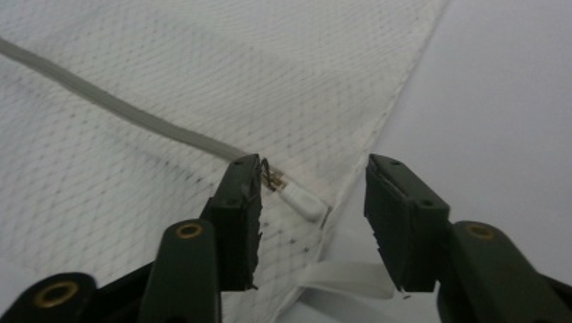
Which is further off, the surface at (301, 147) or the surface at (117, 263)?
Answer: The surface at (301, 147).
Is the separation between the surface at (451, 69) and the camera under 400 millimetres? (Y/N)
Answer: Y.
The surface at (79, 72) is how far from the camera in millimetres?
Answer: 184 millimetres.
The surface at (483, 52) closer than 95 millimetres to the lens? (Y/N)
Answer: N.
